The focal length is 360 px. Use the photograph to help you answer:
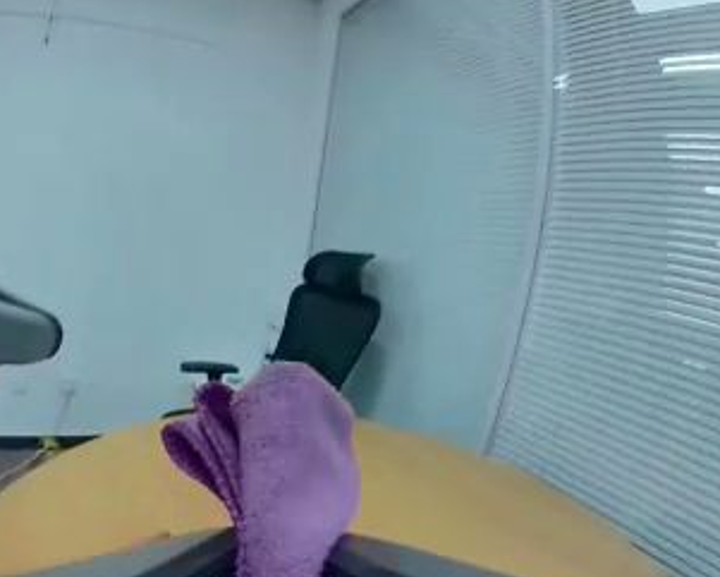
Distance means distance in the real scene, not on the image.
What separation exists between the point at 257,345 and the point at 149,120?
1331 mm

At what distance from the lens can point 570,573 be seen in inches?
16.24

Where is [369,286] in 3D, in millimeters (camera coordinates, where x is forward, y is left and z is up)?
(1451, -38, 11)

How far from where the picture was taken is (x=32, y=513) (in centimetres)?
27.4

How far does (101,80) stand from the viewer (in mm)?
1367

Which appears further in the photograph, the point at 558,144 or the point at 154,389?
the point at 154,389

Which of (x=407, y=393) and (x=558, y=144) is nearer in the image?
(x=558, y=144)

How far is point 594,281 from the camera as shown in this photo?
806 millimetres

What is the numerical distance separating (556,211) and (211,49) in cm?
176.0

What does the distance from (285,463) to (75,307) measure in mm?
1907

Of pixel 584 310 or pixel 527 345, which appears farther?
pixel 527 345

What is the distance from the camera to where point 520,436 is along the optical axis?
34.49 inches

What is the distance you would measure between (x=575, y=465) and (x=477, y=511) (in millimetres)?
367

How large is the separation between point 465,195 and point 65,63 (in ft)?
5.997

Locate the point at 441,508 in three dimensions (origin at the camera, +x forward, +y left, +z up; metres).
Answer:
(0.538, -0.149, -0.356)

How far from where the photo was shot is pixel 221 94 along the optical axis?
1.703m

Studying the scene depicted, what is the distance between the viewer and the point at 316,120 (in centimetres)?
187.6

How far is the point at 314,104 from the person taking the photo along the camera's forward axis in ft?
6.248

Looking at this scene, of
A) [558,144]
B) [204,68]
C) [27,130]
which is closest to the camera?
[558,144]

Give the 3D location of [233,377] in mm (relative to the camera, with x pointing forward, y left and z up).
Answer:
(1866, 694, -482)

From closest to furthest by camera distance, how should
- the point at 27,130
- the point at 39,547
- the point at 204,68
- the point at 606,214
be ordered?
1. the point at 39,547
2. the point at 606,214
3. the point at 27,130
4. the point at 204,68

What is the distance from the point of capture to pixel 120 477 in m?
0.406

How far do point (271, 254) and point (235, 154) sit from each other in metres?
0.567
